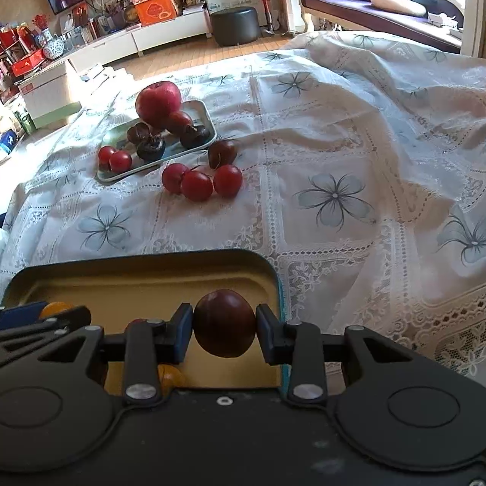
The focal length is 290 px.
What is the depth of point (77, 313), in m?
0.17
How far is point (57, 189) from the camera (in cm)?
40.6
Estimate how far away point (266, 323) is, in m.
0.11
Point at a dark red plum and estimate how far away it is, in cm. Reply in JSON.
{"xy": [224, 323], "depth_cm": 12.1}
